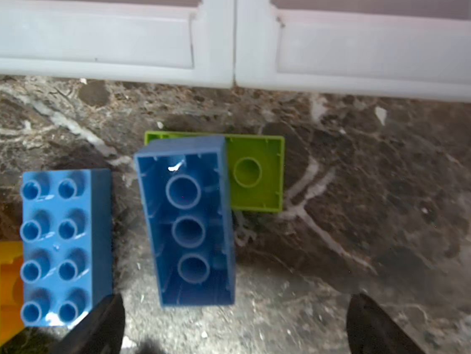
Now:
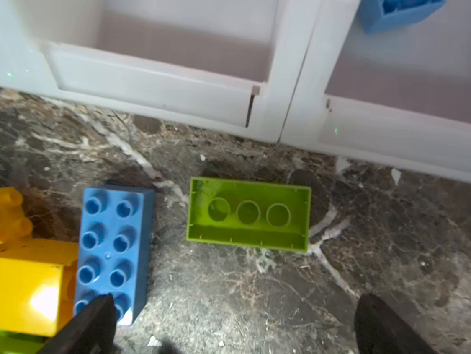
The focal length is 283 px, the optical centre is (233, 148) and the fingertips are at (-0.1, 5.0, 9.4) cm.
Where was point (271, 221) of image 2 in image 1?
[239, 179]
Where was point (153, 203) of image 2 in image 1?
[108, 183]
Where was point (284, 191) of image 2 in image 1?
[252, 143]
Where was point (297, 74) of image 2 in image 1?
out of view
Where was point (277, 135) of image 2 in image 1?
[230, 73]
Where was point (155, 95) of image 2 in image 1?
[83, 44]
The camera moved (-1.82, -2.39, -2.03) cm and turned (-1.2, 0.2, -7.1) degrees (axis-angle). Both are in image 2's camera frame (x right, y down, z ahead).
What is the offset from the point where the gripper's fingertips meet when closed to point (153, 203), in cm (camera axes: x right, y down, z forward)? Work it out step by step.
Same point in image 1: (108, 183)
Lens distortion: small
Without the rotation = (108, 183) rotated by (1.2, -0.2, 7.1) degrees = (104, 161)
Shift in x = 104 - 153 = -49 px
Pixels from centre = 104 - 233 = -129 px
Depth = (focal length * move right - pixels from centre * move ahead) / shift = (283 * (-1.82) - (-129) * (-2.03)) / (-49) = (-515.06 - 261.87) / (-49) = -776.93 / (-49) = 15.9 cm
Right of the camera ~ -4.5 cm
Down from the camera ~ 2.9 cm
Offset = (right, down, depth) - fingertips = (-4.5, 2.9, 15.9) - (-0.1, 5.0, 9.4) = (-4.4, -2.1, 6.5) cm
Is that point where the fingertips would close? no
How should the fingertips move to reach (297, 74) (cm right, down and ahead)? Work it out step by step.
Same point in image 1: out of view, so can't triangulate
Depth by eye ~ 10.4 cm
Right of the camera ~ 2.4 cm
Down from the camera ~ -2.5 cm
Offset = (right, down, depth) - fingertips = (2.4, -2.5, 10.4) - (-0.1, 5.0, 9.4) = (2.5, -7.5, 1.0) cm
Is that point where the fingertips would close? no
